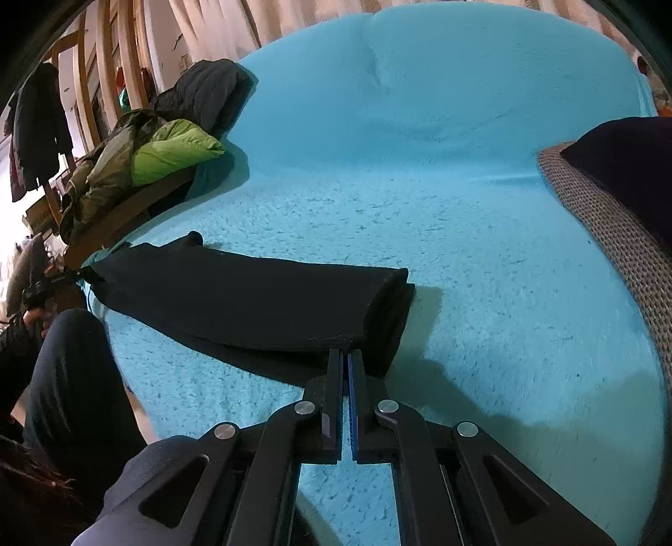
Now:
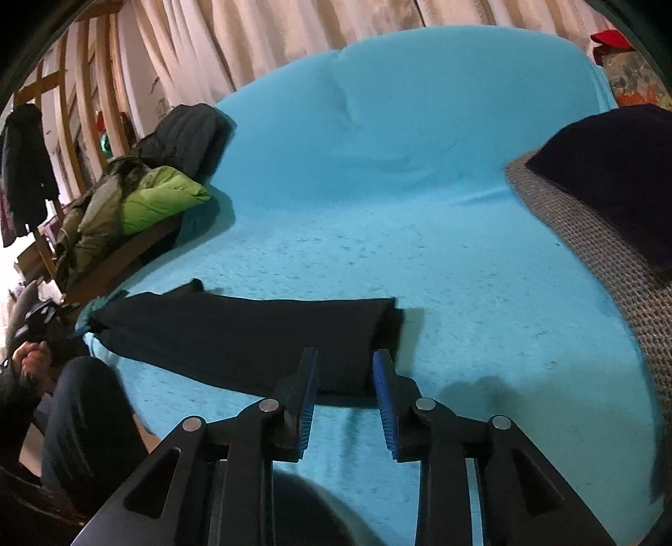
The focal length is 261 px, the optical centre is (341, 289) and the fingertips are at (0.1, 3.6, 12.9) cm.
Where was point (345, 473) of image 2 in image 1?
[319, 472]
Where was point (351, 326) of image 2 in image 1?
[355, 297]
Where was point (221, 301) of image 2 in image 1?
[219, 257]
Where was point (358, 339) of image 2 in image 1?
[362, 312]
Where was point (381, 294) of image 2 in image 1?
[391, 264]
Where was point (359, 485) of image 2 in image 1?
[332, 489]
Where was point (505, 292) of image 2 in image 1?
[531, 284]
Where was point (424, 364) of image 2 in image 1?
[433, 352]
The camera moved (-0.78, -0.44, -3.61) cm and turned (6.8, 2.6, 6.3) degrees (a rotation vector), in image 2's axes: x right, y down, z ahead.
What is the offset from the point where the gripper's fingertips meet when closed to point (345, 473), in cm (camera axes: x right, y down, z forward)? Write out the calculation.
Same point in image 1: (319, 472)
Lens distortion: significant, but it mostly cancels in the depth
Without the rotation = (319, 472) rotated by (-6.8, -2.6, -6.3) degrees = (328, 526)
Disparity in y = 526 - 473 = 53 px
Pixels from centre = 526 - 289 = 237 px
Depth = (focal length * move down - pixels from centre * move ahead) / disparity = (261 * (-0.44) - 237 * (-3.61)) / 53 = (-114.84 - (-855.57)) / 53 = 740.73 / 53 = 14.0 cm
Right of the camera ≈ 0.3 cm
Down from the camera ≈ 12.1 cm
From the fingertips = (right, down, depth) - fingertips = (0.3, 12.1, 14.0) - (0.1, 3.6, 12.9) = (0.2, 8.5, 1.1) cm
Would closing now pinch that exact spot? no
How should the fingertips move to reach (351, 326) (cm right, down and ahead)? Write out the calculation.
Same point in image 1: (355, 297)
Lens distortion: small
Without the rotation = (355, 297) rotated by (-6.8, -2.6, -6.3) degrees = (346, 327)
Disparity in x = 346 - 351 = -5 px, too small to triangulate
Depth by eye ≈ 22.7 cm
Right of the camera = (x - centre x) * depth / focal length = (351 - 341) * 22.7 / 261 = 0.9 cm
Down from the camera = (y - centre y) * depth / focal length = (326 - 289) * 22.7 / 261 = 3.2 cm
From the fingertips = (right, down, depth) - fingertips = (0.9, 3.2, 22.7) - (0.1, 3.6, 12.9) = (0.8, -0.4, 9.8) cm
Would closing now pinch that exact spot? no
